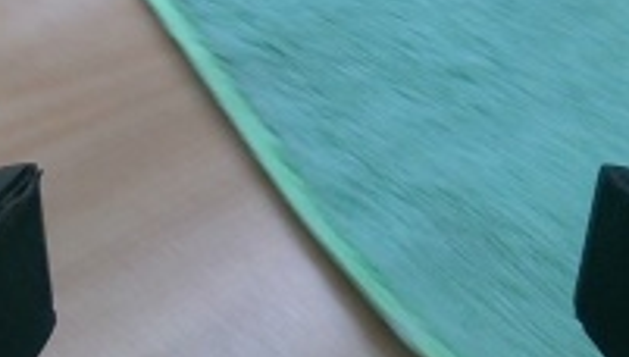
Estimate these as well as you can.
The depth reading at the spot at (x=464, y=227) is 15.6 centimeters.
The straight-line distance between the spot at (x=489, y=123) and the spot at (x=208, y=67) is 7.2 centimeters.
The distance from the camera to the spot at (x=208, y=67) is 17.3 centimeters.
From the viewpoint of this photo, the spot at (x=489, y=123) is 17.1 centimeters away.
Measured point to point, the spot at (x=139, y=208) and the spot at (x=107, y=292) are 2.1 centimeters apart.
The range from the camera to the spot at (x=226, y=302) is 14.2 centimeters.
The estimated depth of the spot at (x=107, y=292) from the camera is 14.1 centimeters.
